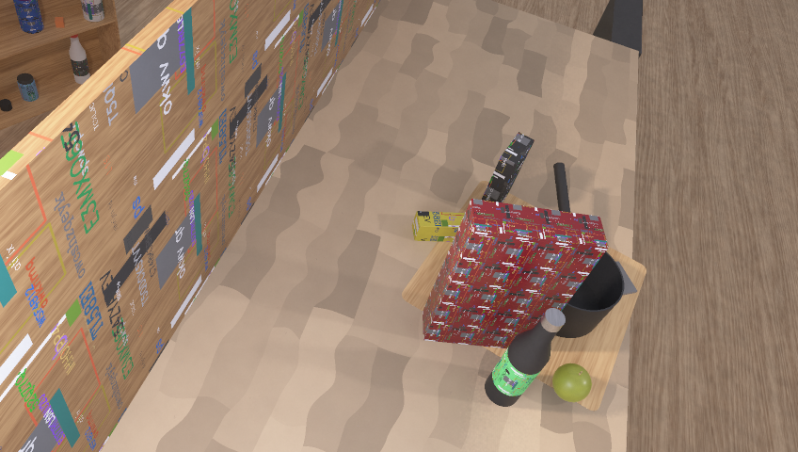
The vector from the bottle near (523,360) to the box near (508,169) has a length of 40.6 cm.
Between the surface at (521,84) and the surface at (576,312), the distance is 75.9 cm.
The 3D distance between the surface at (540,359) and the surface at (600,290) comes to 34.1 cm.
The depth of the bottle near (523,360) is 93.8 cm.
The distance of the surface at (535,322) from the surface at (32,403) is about 72.3 cm.
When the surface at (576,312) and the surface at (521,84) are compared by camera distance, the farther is the surface at (521,84).
